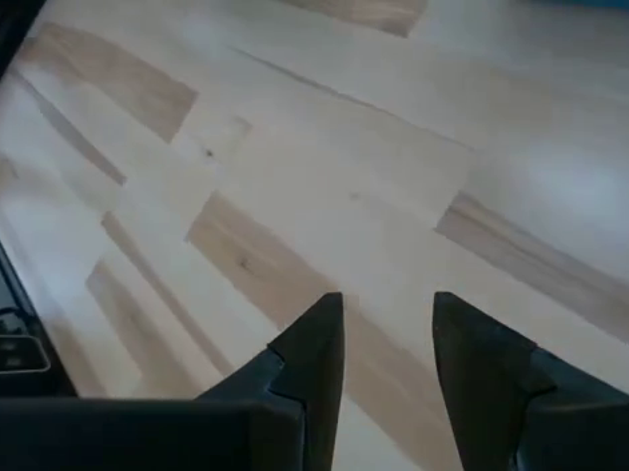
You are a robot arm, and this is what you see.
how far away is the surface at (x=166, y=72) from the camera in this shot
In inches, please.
It's 15.0 in away.
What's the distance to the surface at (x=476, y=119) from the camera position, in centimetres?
20.9 cm.
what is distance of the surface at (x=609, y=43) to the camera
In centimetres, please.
Looks like 18.3 cm.
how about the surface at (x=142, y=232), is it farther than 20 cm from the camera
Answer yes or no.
Yes.
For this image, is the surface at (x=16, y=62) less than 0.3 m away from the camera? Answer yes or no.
No.
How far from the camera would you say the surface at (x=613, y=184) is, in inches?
The surface at (x=613, y=184) sits about 6.6 in away.
